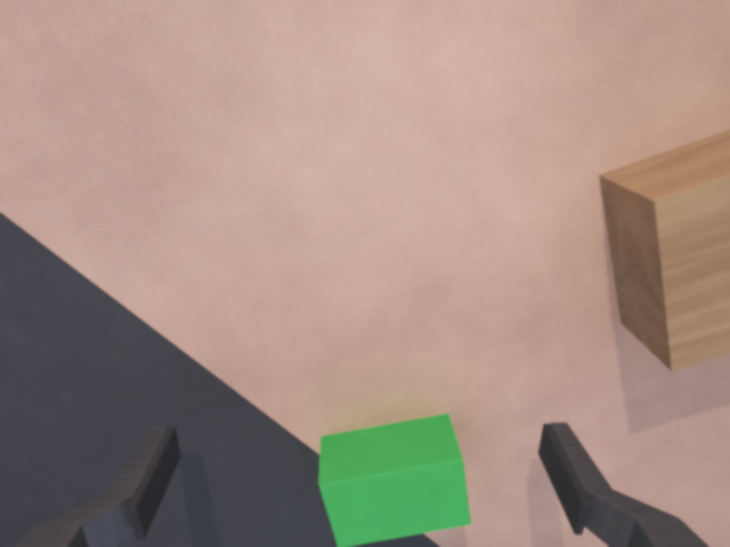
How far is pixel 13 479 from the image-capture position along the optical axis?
16.0cm

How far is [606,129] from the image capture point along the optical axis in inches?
4.85

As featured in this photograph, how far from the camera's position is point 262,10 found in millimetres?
108

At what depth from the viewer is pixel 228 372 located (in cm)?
14.7

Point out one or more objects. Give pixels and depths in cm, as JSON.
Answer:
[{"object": "block", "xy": [394, 480], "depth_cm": 14.1}]

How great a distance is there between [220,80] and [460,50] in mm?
56

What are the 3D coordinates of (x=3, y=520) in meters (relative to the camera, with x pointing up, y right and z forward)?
(-0.084, -0.123, 0.168)

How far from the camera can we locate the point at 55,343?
141 mm

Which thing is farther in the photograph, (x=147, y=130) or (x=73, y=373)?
(x=73, y=373)

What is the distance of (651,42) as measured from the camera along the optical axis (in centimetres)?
11.5

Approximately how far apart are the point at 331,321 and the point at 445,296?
3.3 centimetres

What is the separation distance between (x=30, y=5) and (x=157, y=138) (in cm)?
3.6

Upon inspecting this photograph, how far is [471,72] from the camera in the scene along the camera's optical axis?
0.380ft

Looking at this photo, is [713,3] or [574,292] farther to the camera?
[574,292]

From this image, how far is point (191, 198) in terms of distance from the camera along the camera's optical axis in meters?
0.12

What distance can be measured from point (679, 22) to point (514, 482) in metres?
0.15

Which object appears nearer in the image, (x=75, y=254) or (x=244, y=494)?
(x=75, y=254)

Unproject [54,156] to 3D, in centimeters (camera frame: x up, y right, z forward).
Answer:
(2.8, -7.5, 11.8)
